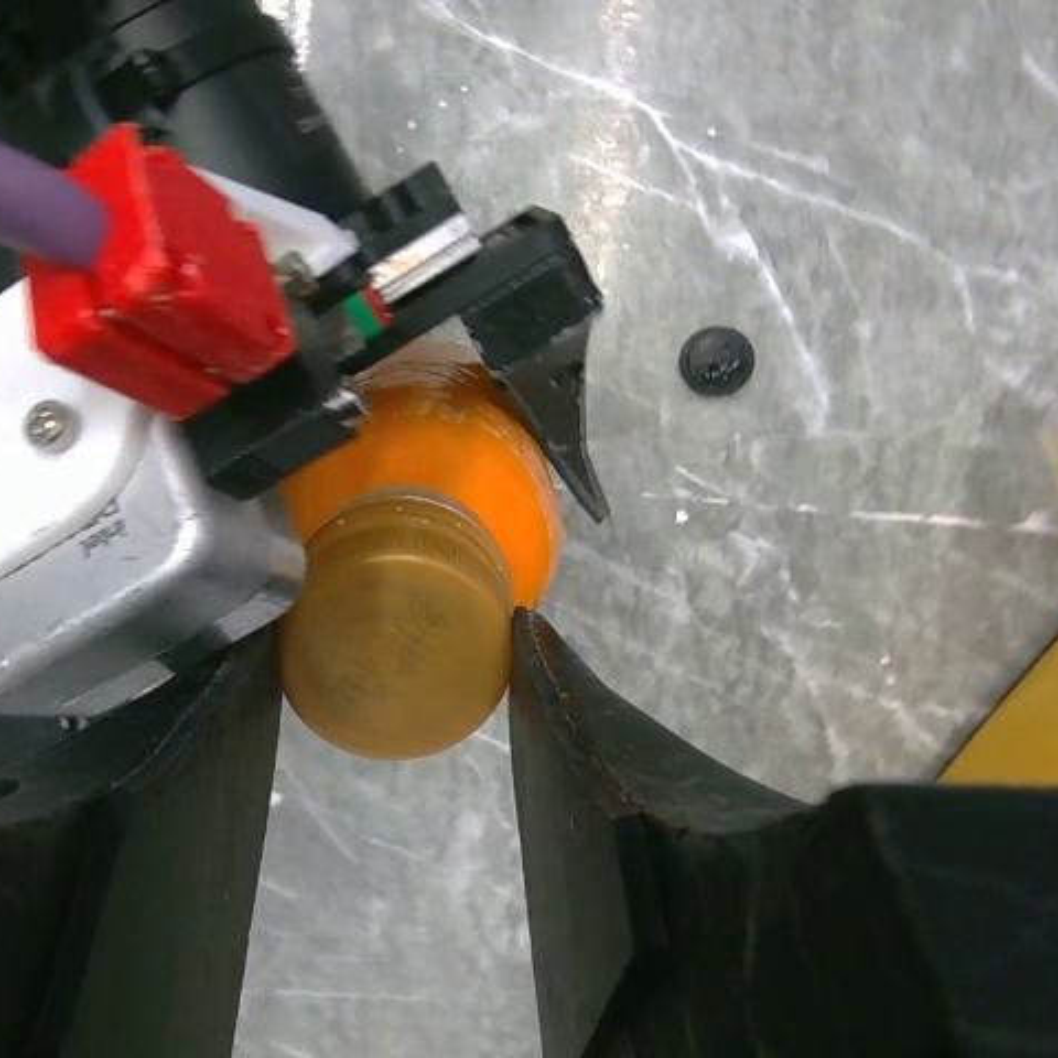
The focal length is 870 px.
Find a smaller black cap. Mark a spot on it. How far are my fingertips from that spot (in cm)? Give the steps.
Where the fingertips would meet: pixel (393, 632), depth ≈ 14.9 cm
Smaller black cap: pixel (719, 353), depth ≈ 37.3 cm
Forward = object depth - fingertip depth = 37.3 - 14.9 = 22.4 cm
Right of the fingertips ≈ 13.3 cm
Down from the fingertips ≈ -9.2 cm
Distance = √(forward² + right² + down²) = √(22.4² + 13.3² + (-9.2)²) = 27.6 cm
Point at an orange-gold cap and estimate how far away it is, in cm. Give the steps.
Position in the image: (395, 638)
Opposite edges: (395, 490), (395, 757)
Span in the image = 757 - 490 = 267 px
True span ≈ 4.5 cm
Distance from the camera = focal length × true span / span in the image = 870 × 4.5 / 267 = 14.7 cm
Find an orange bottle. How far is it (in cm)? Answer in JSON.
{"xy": [430, 523], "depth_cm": 14.2}
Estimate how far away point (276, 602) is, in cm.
10.5
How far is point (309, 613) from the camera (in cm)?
13.5
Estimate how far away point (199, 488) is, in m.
0.09
